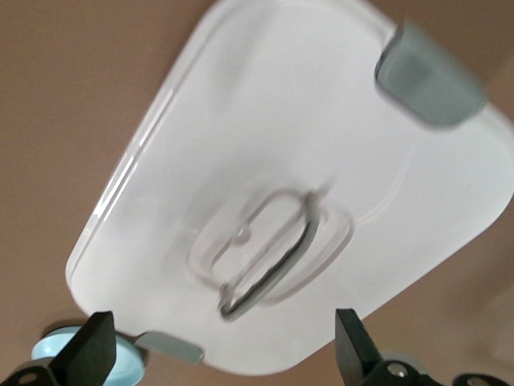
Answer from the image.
How far ahead of the fingertips, in the direction they point, is the box lid at [296, 139], in centimeters?
around 7.2 centimetres

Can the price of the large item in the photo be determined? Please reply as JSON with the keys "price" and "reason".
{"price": null, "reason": "The photo shows no price tag or other indication of cost, so the price cannot be determined."}

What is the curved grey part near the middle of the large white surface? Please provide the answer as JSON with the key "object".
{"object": "handle"}

Where is the box lid at [296, 139] vertically relative to where my hand is pointing, in the wrist camera image, in centimeters?
up 7.7 centimetres

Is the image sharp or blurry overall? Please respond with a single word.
Blurry

